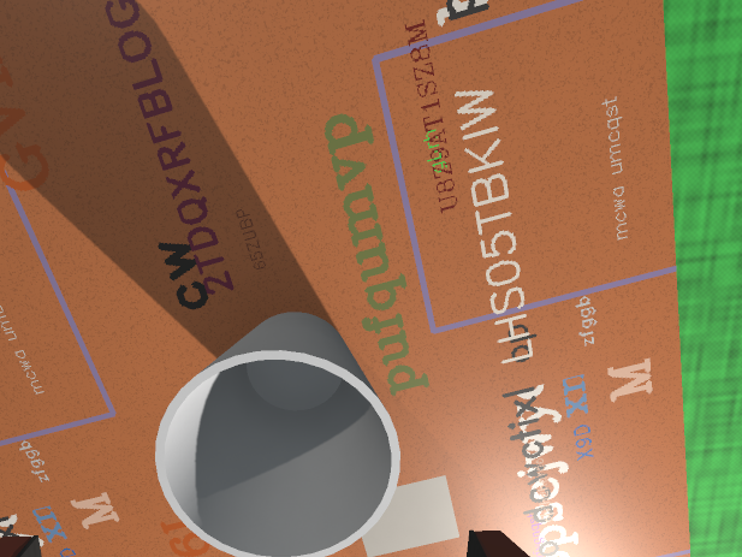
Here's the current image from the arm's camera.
**Question:** Do I correct left or right to get aligned with pixel x=248, y=158?
a) right
b) left
**Answer:** b) left

**Question:** After going 20 centimeters forward, am I still short of the cup near x=279, y=446?
a) No
b) Yes
**Answer:** a) No

**Question:** What depth does the camera see pixel x=111, y=519 at?
a) 17.1 centimeters
b) 26.4 centimeters
**Answer:** b) 26.4 centimeters

**Question:** sideways offset pixel x=111, y=519 vs gripper
a) left 10.9 centimeters
b) right 10.9 centimeters
**Answer:** a) left 10.9 centimeters

**Question:** how far up or down should you move the gripper, in its own frame, to line up on pixel x=248, y=158?
a) up 9.0 centimeters
b) down 9.0 centimeters
**Answer:** a) up 9.0 centimeters

**Question:** Teleop check — nudging the hand 8 centimeters forward, would it still be short of pixel x=248, y=158?
a) Yes
b) No
**Answer:** a) Yes

